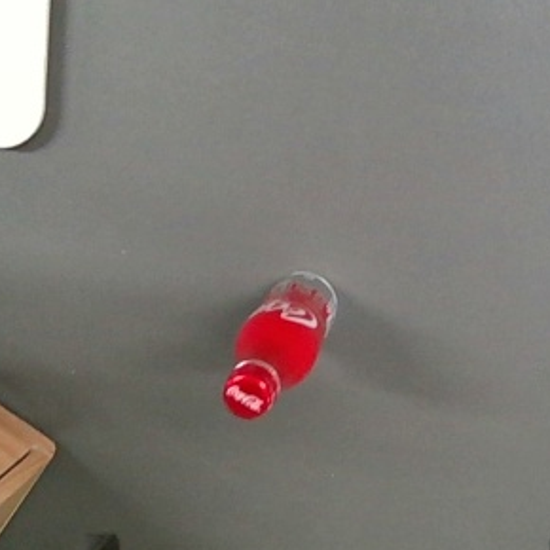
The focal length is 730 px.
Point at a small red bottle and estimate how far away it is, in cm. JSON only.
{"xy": [281, 336], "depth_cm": 44.4}
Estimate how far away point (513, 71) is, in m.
0.52
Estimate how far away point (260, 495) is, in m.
0.63
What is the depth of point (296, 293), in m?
0.52
